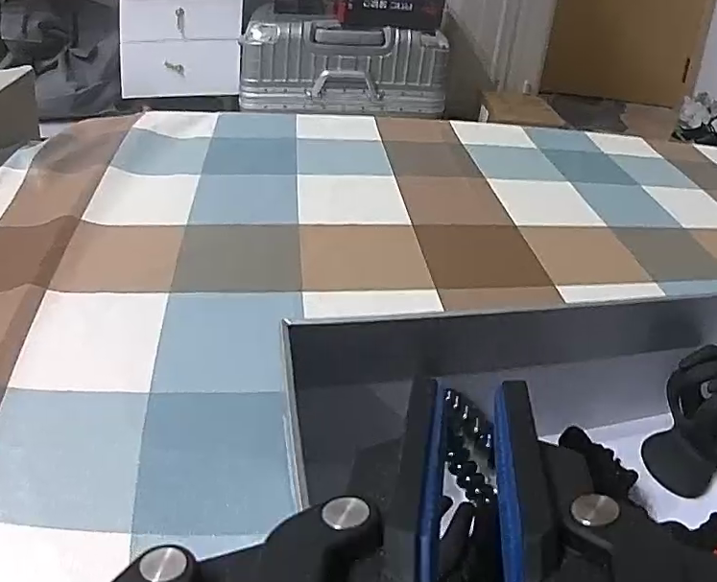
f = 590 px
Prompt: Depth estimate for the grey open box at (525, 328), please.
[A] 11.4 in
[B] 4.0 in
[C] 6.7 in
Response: [C] 6.7 in

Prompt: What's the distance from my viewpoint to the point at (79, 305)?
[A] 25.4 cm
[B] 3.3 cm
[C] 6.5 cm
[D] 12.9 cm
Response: [A] 25.4 cm

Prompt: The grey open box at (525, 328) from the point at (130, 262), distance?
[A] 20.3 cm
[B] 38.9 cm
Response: [A] 20.3 cm

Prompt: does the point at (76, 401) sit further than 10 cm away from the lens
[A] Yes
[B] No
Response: [A] Yes

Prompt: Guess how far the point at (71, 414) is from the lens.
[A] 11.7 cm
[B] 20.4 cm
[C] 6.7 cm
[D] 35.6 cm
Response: [B] 20.4 cm

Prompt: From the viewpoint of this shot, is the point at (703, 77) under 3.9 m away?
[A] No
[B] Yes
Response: [B] Yes

